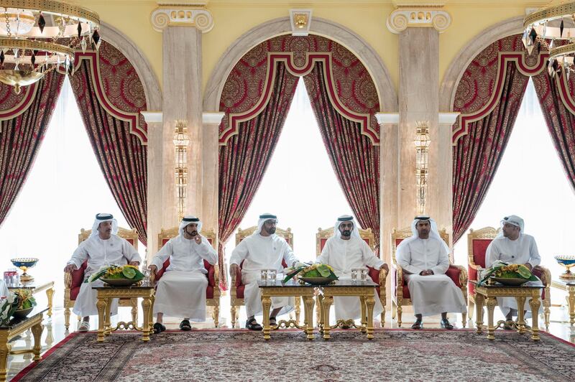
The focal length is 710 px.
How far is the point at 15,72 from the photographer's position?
5.52 metres

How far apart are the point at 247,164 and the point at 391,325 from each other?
2828mm

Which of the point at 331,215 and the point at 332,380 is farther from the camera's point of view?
the point at 331,215

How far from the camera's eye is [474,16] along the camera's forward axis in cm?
881

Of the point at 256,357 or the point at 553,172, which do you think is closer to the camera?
the point at 256,357

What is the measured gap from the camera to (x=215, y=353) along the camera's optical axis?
616 cm

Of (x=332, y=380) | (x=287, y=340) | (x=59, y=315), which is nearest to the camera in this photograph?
(x=332, y=380)

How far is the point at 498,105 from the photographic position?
30.3ft

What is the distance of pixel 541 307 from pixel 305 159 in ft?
11.4

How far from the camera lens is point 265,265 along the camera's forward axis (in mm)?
7762

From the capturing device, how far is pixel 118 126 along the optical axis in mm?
9133

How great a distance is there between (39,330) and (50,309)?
2.30 m

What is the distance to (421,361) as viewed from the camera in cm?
587

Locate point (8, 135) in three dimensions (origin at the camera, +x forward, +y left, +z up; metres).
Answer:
(9.09, 3.56, 0.71)

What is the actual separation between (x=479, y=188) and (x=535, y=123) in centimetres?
119

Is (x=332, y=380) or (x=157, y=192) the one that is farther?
(x=157, y=192)

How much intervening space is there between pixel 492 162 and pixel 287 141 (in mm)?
2687

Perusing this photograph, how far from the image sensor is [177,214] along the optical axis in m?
8.53

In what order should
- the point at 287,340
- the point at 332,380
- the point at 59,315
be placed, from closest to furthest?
the point at 332,380 → the point at 287,340 → the point at 59,315

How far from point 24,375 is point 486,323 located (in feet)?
16.0

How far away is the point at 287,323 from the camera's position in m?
7.05

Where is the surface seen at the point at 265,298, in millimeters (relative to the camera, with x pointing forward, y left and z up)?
(6652, 205, -1006)

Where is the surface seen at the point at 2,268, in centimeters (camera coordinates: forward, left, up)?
(923, 370, -100)
